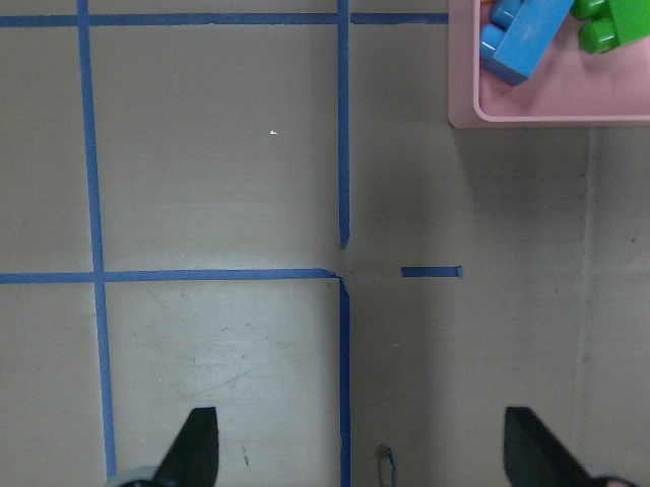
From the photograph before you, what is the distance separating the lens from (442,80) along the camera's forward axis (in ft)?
1.461

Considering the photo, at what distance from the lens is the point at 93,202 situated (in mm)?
453

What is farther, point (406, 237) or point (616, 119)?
point (406, 237)

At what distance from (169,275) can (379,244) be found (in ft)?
0.684

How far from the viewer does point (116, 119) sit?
445 millimetres

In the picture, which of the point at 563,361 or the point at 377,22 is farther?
the point at 563,361

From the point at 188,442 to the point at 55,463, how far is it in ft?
1.534

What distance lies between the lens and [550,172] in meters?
0.457

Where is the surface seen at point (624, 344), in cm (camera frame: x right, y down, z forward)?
(30.1, 10.1, 47.7)

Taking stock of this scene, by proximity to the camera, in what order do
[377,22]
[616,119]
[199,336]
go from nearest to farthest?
[616,119] → [377,22] → [199,336]

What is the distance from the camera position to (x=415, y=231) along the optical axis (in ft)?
1.513

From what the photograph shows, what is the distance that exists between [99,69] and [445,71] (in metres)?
0.325

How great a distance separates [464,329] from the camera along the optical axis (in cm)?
47.3

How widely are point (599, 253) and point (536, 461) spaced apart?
408 mm

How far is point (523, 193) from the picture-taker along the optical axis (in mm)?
458

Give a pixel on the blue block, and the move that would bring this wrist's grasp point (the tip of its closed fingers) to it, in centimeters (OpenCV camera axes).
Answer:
[523,35], offset (15.7, -24.0, 24.6)

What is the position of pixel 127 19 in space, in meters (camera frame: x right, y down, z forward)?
(-0.185, -0.209, 0.435)

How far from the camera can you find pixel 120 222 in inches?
17.95
